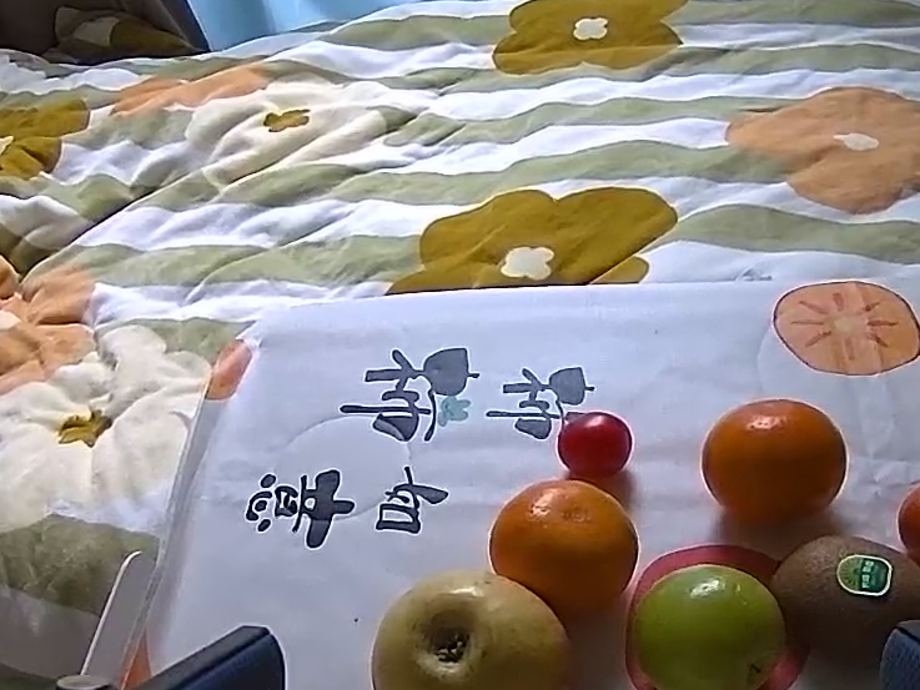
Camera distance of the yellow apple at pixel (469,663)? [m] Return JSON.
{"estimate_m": 0.301}
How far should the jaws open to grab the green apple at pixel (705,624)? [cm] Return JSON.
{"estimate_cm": 5.3}
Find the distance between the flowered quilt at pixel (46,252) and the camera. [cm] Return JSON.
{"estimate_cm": 99.1}
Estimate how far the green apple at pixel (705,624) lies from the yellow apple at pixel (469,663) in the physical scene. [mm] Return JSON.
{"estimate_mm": 82}
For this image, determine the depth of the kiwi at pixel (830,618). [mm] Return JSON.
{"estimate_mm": 334}
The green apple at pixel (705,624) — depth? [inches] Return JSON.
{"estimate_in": 12.5}
